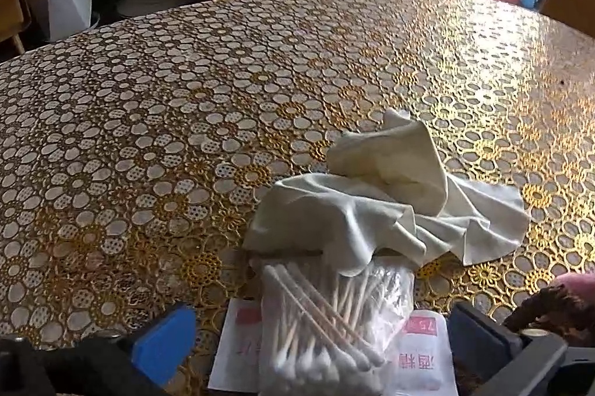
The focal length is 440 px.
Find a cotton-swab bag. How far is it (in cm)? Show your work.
Pixel: (327, 340)
Opposite edges: (261, 341), (397, 348)
Apparent size = sqrt((397 - 261)^2 + (348 - 341)^2) = 136 px
Actual size ≈ 4.7 cm
Distance = focal length * actual size / apparent size = 440 * 4.7 / 136 = 15.2 cm
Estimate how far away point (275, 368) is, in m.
0.129
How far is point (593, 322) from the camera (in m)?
0.148
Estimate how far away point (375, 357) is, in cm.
13.4
